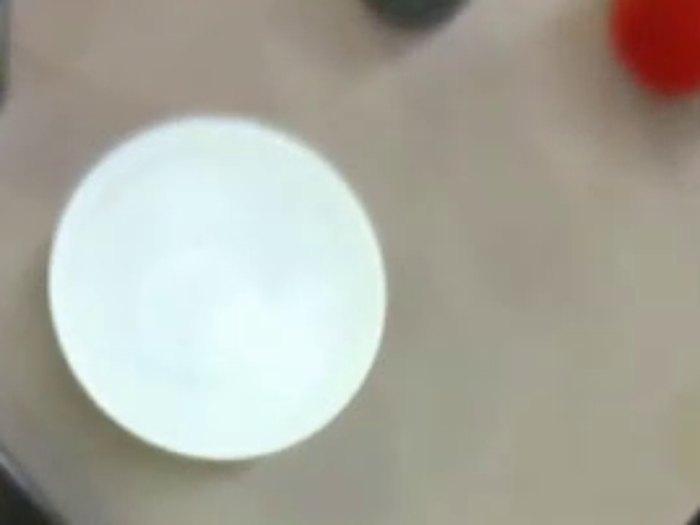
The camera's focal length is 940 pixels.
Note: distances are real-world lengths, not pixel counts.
need distance the spot at (381, 110) to the spot at (430, 235)
Spell it out. Answer: five centimetres
Ranking the spot at (222, 193) and the spot at (430, 235) by distance from the camera, which comes out farther? Answer: the spot at (430, 235)
Which one is less deep in the scene, the spot at (685, 414) or the spot at (295, 307)? Answer: the spot at (295, 307)
Check if the spot at (243, 159) is closer to camera than the spot at (381, 110). Reply YES or NO. Answer: YES
Please report the distance between the lens and the spot at (571, 474). Spell it out. Answer: thirty-six centimetres
How far from the spot at (295, 307) is the spot at (571, 474)? Spell it out. Answer: fourteen centimetres
Can you measure the spot at (222, 193) to the spot at (685, 414)? Spell it out. Answer: twenty-two centimetres
